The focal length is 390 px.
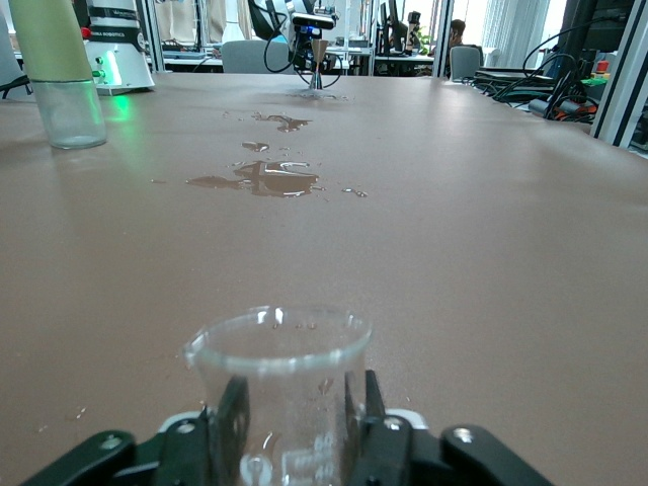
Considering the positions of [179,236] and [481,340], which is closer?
[481,340]

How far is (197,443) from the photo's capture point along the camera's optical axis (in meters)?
0.10

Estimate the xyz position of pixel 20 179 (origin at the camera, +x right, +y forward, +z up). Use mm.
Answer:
(-329, 417, 70)

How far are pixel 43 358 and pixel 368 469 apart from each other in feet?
0.60

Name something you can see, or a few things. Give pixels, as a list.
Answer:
- glass cup [279, 391]

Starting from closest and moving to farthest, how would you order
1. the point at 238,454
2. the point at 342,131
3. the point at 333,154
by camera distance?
the point at 238,454 → the point at 333,154 → the point at 342,131

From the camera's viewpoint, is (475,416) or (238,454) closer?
(238,454)

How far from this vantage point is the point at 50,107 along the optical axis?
0.51 meters

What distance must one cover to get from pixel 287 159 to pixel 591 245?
34.9 centimetres

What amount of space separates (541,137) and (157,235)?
2.087 ft

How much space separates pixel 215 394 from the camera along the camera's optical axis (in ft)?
0.43

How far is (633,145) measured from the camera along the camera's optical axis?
645 millimetres

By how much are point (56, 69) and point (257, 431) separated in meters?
0.55

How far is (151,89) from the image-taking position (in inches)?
43.16

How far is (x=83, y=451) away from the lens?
0.10 m

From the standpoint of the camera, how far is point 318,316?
21.9 centimetres

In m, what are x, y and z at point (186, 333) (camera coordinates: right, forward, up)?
(-0.076, 0.213, -0.048)

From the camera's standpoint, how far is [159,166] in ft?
1.54
